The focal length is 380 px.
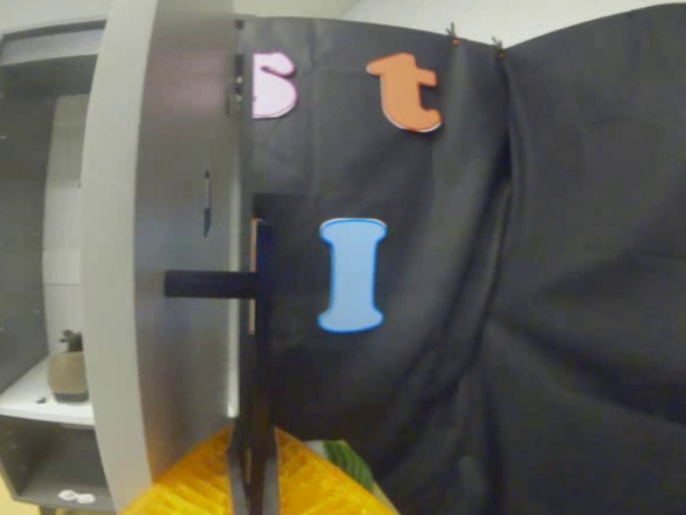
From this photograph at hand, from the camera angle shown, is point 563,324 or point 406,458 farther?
point 406,458

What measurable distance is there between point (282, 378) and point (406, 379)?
1.094 ft

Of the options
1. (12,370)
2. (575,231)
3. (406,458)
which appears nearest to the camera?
(12,370)

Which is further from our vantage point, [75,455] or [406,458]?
[406,458]

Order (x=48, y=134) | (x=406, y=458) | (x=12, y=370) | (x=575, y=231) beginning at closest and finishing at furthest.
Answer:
(x=12, y=370), (x=48, y=134), (x=575, y=231), (x=406, y=458)

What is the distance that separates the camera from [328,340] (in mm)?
948

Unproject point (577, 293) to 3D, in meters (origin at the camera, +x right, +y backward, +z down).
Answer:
(0.547, -0.756, 0.080)

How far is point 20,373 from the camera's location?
43.7 centimetres

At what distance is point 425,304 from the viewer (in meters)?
0.94

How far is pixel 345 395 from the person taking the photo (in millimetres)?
958

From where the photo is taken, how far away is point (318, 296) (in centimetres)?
93.8

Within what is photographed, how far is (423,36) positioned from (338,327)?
0.97 metres

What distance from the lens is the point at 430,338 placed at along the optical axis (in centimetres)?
95.5

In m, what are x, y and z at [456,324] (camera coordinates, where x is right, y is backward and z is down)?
(0.308, -0.979, 0.197)

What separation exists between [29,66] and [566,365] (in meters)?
1.26

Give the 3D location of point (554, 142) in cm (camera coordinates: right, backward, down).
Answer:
(53.8, -80.3, -32.2)

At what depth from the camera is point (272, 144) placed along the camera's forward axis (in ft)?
2.96

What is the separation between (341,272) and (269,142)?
408 mm

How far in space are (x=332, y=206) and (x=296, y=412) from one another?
0.62m

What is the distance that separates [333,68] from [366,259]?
22.78 inches

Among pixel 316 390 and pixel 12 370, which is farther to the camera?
pixel 316 390

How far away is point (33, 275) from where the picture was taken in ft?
1.75

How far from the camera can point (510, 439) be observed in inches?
33.58
